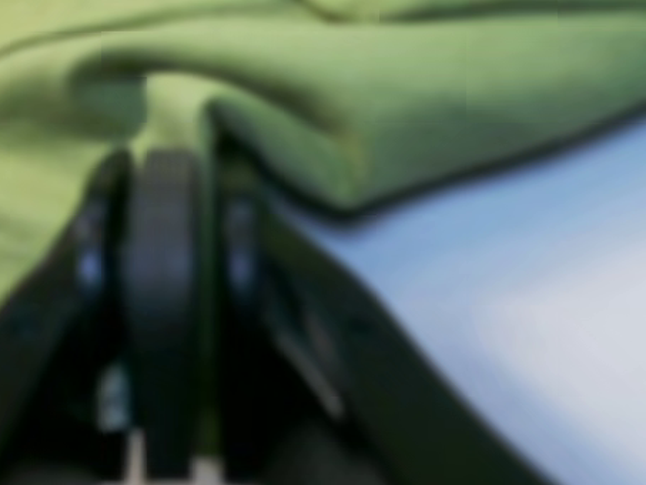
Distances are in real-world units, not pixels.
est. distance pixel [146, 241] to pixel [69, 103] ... 5.6 cm
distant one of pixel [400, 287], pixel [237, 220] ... pixel [400, 287]
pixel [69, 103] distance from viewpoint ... 13.5 cm
